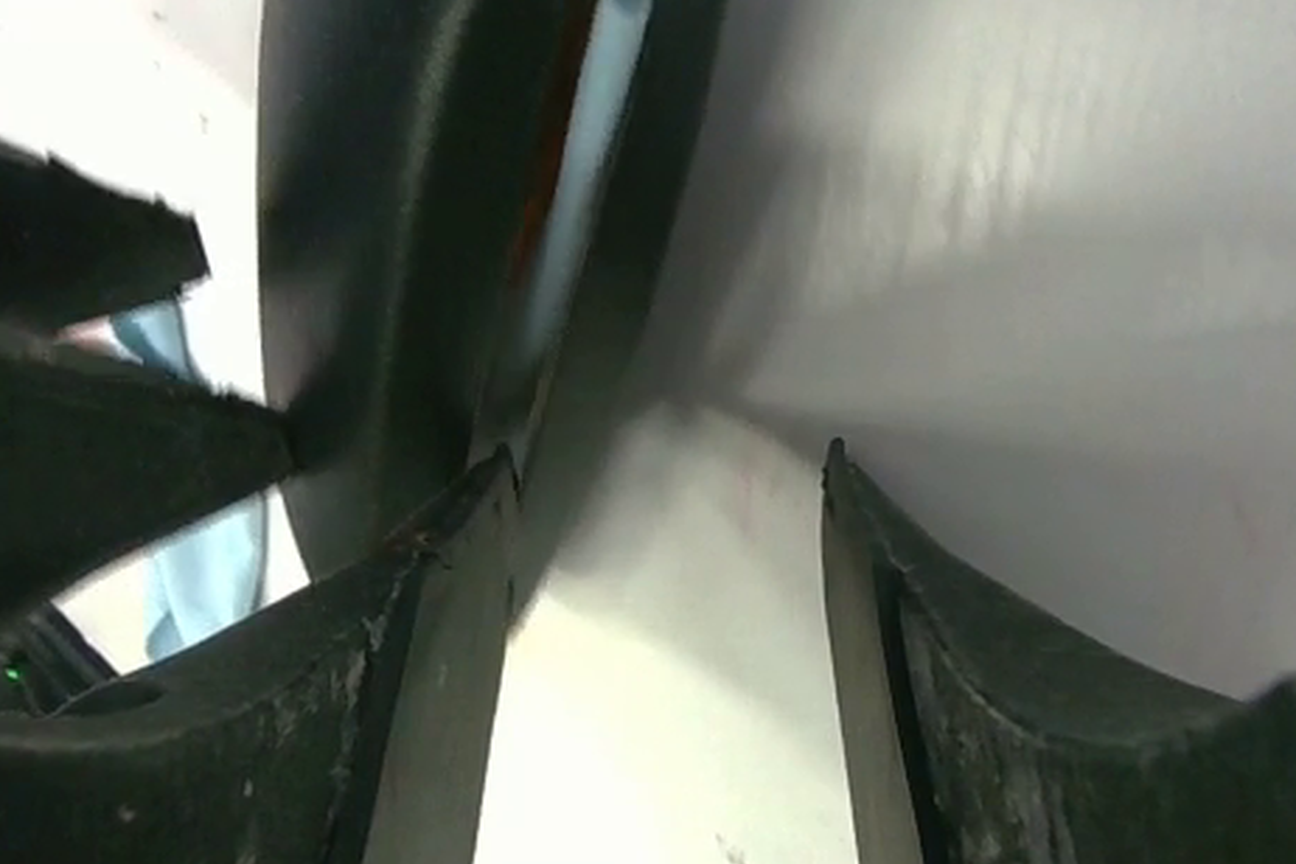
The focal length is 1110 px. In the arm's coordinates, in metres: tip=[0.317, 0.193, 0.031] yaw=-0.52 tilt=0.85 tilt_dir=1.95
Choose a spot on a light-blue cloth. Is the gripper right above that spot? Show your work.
Light-blue cloth: pixel (208, 565)
Where the gripper would land: (747, 440)
Gap right in the image: about -0.183 m
Gap up in the image: about -0.095 m
Image right, in the arm's axes = (cos(yaw), sin(yaw)) = (cos(-0.52), sin(-0.52)) = (0.868, -0.497)
Image up, in the arm's axes = (-sin(yaw), cos(yaw)) = (0.497, 0.868)
Move = gap right * image right + gap up * image up = -0.183 * (0.868, -0.497) + (-0.095) * (0.497, 0.868) = (-0.206, 0.008) m
Target = tip + move = (0.317, 0.193) + (-0.206, 0.008) = (0.111, 0.201) m
Distance to move = sqrt((-0.206)^2 + 0.008^2) = 0.206 m
Lined up (within 0.02 m)? 0.206 >= 0.02, so no
